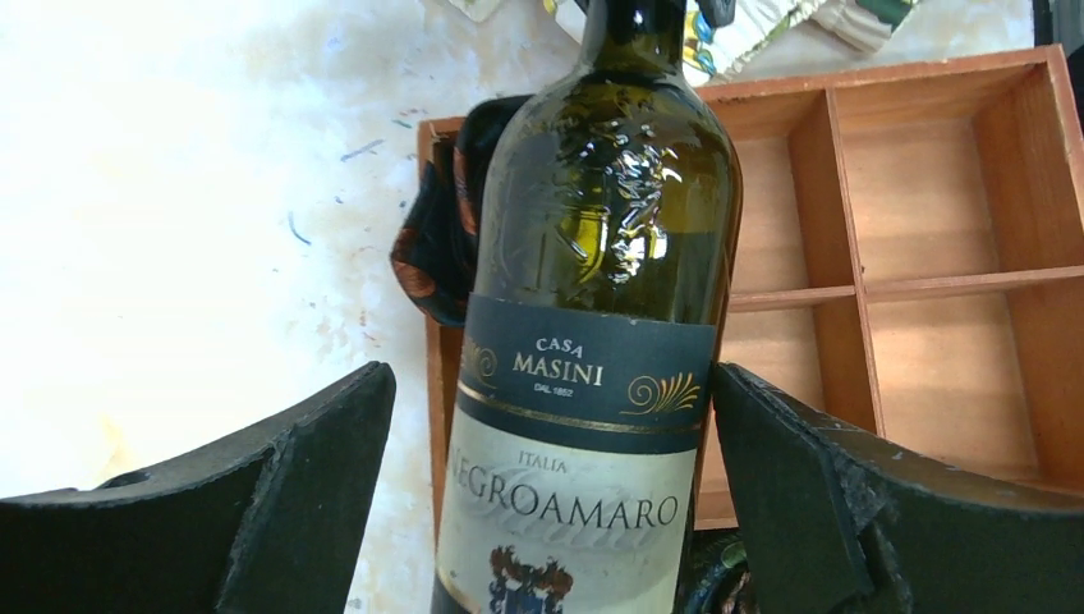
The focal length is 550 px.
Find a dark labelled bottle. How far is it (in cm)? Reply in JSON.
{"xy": [611, 210], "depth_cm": 12.3}
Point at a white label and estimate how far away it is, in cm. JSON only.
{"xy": [563, 517], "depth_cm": 12.0}
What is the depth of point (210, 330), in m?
0.290
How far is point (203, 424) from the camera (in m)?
0.284
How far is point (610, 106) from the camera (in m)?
0.129
